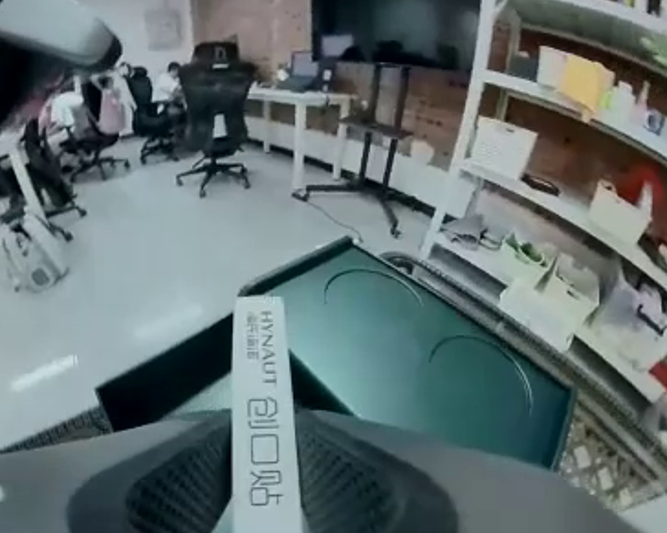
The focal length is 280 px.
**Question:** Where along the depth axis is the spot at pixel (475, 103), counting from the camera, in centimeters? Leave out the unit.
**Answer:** 115.2

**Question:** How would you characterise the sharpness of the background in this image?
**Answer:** Soft and somewhat blurry

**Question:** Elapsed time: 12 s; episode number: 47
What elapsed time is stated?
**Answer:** 12 s

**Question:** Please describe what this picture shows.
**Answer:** A gripper holds a narrow white box with Chinese text above a dark green tray-like container, in an office with desks, chairs, a wall-mounted screen and white storage shelves.

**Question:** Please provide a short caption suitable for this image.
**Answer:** Gripper holding a white box in an office

